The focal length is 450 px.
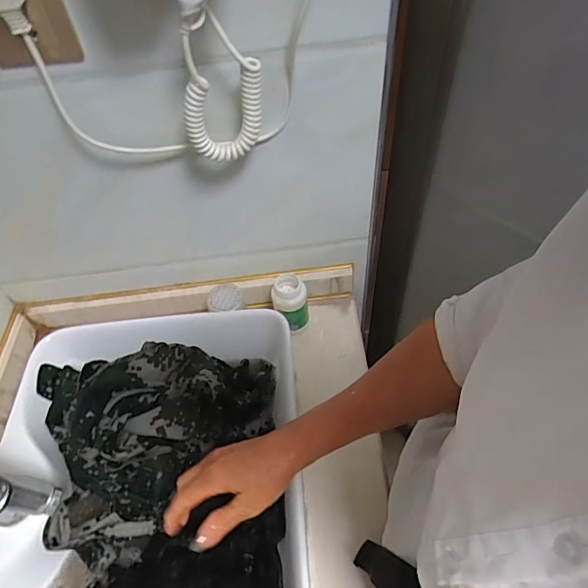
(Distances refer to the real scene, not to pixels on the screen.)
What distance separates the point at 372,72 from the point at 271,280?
362mm

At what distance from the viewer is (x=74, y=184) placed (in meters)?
0.576

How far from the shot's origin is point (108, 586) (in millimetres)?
461

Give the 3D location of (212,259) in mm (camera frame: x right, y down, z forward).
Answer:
(-131, -55, 723)

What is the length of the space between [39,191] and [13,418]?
286 mm

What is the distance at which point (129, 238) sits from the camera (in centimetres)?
66.0

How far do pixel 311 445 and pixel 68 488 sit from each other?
1.028 ft

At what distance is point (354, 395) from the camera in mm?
445

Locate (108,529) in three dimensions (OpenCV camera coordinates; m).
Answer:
(-0.213, 0.271, 0.509)

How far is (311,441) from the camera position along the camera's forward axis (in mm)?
430

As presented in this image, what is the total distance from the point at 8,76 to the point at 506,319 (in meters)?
0.521

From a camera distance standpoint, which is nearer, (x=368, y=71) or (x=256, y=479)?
(x=256, y=479)

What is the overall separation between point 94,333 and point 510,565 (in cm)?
57.6

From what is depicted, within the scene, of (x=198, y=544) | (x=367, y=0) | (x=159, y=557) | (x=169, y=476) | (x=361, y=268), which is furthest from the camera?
(x=361, y=268)

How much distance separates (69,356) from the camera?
63.4 cm

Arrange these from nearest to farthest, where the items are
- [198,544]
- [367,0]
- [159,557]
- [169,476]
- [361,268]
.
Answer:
1. [198,544]
2. [159,557]
3. [169,476]
4. [367,0]
5. [361,268]

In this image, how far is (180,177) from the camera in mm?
594

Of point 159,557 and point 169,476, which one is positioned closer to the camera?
point 159,557

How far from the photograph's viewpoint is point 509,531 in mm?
220

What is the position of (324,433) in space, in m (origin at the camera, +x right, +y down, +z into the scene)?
(0.029, 0.135, 0.433)

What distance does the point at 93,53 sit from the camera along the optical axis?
17.59 inches

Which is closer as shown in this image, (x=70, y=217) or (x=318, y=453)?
(x=318, y=453)

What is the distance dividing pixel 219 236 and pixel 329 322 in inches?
9.72
